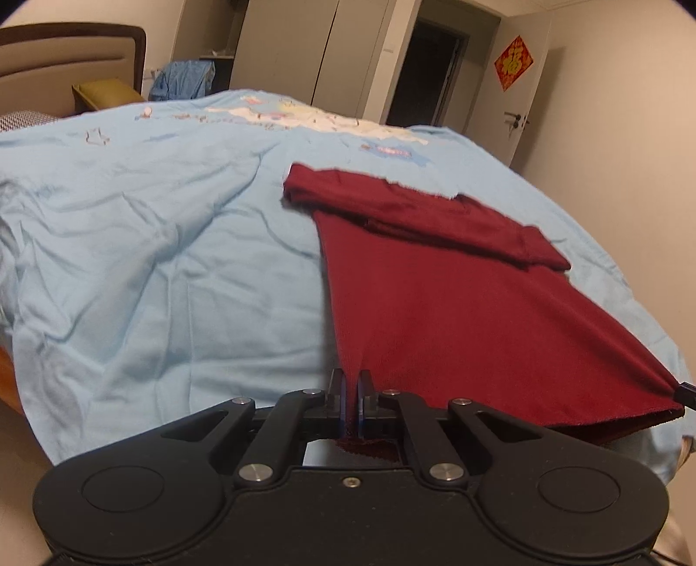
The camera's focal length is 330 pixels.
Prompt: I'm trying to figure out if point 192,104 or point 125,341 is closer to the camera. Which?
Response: Point 125,341.

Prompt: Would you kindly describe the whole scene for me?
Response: The photo shows a bedroom with a bed covered in light blue fabric, on which a dark red piece of cloth lies partly folded over. Black gripper parts are visible at the bottom, and a second gripper at the right edge is by a corner of the cloth. In the background there are tall cabinets, a dark doorway and an open white door with a red and gold decoration.

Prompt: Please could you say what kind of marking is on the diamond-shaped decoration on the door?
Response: A gold design on red

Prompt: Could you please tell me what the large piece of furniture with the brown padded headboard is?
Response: A bed

